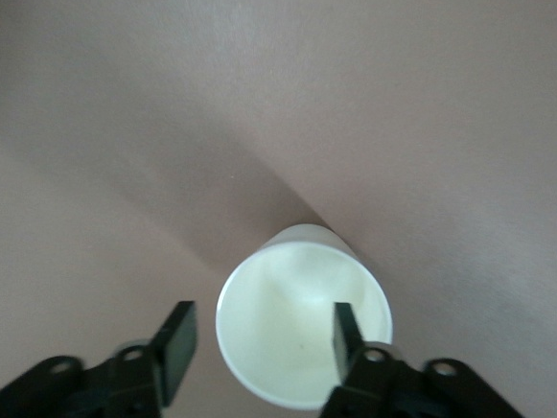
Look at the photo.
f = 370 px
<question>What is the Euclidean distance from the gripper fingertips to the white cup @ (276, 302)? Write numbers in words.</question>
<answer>Three inches</answer>
